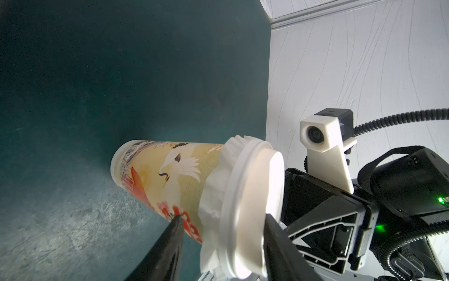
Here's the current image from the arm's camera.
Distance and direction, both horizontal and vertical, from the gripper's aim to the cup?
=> That's 1.8 in left and 0.4 in up.
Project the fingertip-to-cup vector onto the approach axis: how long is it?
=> Approximately 1.4 in.
